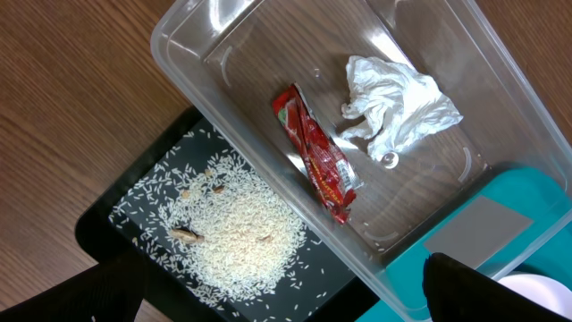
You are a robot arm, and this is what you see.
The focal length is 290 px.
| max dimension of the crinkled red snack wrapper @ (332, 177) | 13.0 centimetres |
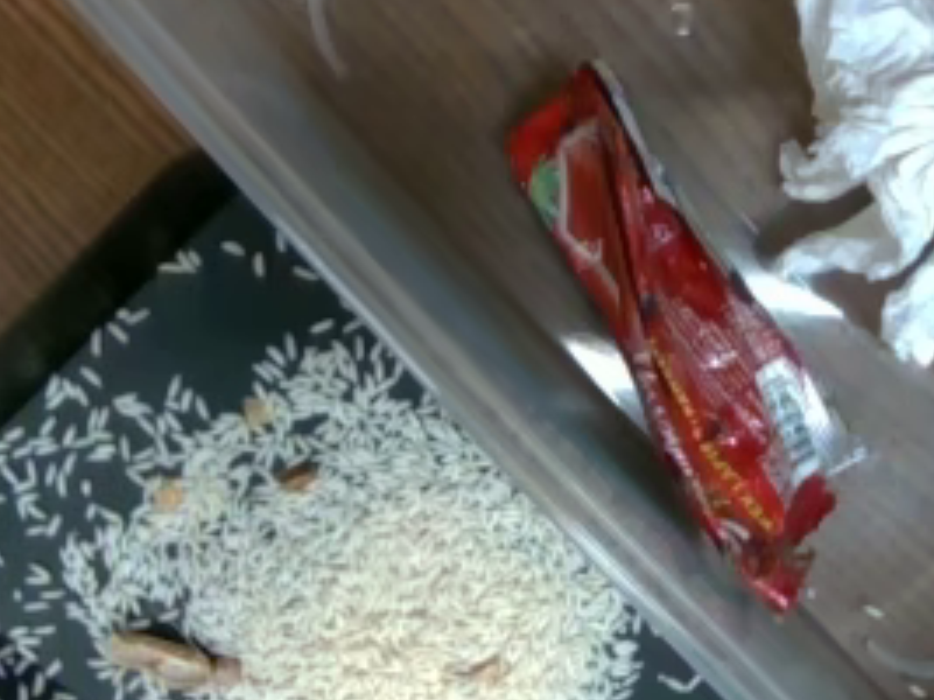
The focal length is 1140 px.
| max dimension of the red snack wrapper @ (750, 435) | 13.0 centimetres |
